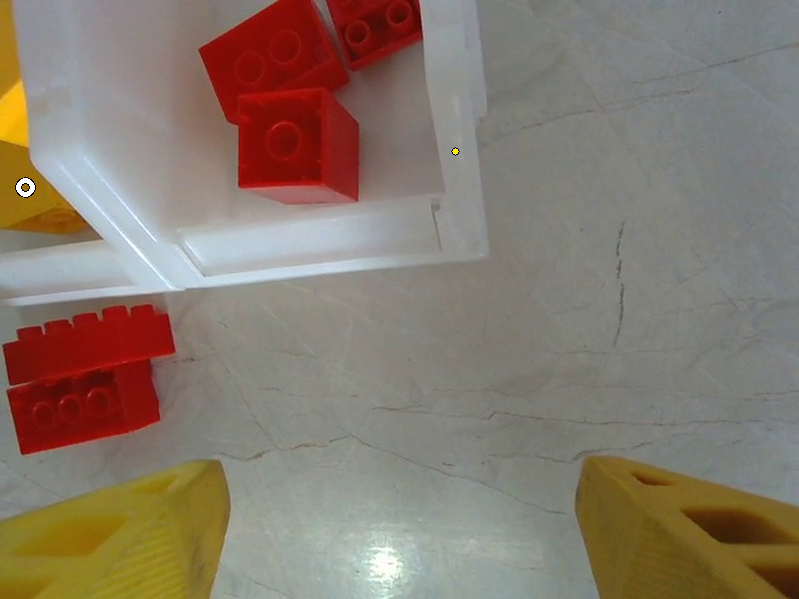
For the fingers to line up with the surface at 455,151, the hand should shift 15 mm to the right.
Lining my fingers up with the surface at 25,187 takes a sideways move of 156 mm to the left.
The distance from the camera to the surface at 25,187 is 203 mm.
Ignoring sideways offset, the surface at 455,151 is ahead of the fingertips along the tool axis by 68 mm.
